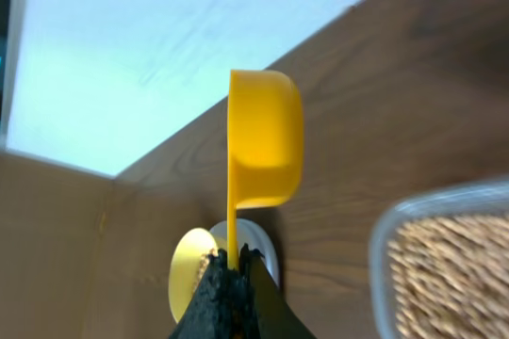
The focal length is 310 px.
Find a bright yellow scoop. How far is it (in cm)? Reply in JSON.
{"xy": [265, 106], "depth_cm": 10.4}
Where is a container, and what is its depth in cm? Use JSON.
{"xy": [491, 197], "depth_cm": 17.6}
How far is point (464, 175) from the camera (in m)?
0.25
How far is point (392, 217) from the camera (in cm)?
21.0
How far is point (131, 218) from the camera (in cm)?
85.3
